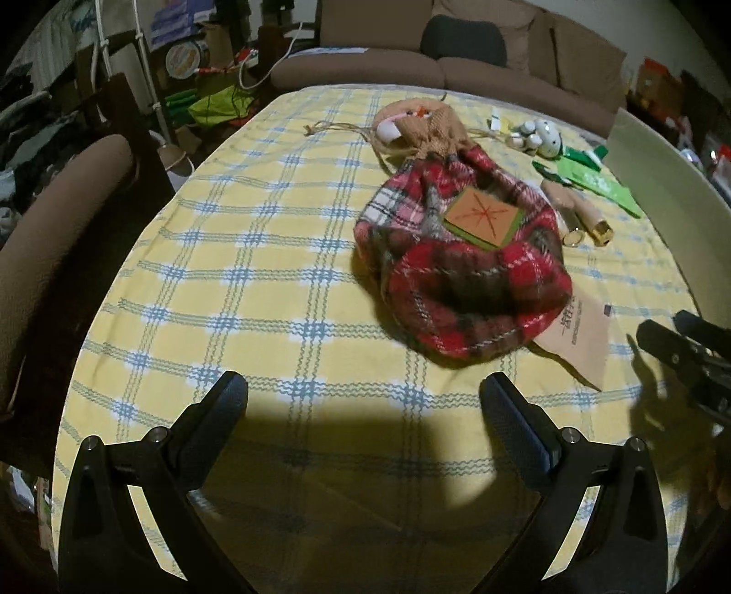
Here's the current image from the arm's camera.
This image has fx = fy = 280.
### What distance is the brown sofa near (411, 69) from the camera at (centimetres)? Use a full sentence.
The scene depth at the brown sofa near (411, 69) is 71.7 centimetres.

### Pixel (197, 283) closer than 20 centimetres to the lens?
Yes.

### In terms of distance to the camera, which is greater: pixel (450, 405) or pixel (267, 166)? Use a full sentence.
For pixel (450, 405) versus pixel (267, 166), the deeper object is pixel (267, 166).

### I'd like the distance from the camera to pixel (493, 210). (in centimetres) Use a full sentence.
From the look of it, pixel (493, 210) is 13.3 centimetres from the camera.

### Is distance camera to pixel (319, 356) smaller than 20 centimetres?
Yes.

### For this image, determine the depth of pixel (289, 71). (in centimetres) Use a full sentence.
From the viewpoint of this photo, pixel (289, 71) is 73.4 centimetres away.

### distance from camera to pixel (407, 84) (centimetres)? Use a full sentence.
The z-distance from the camera to pixel (407, 84) is 74.3 centimetres.

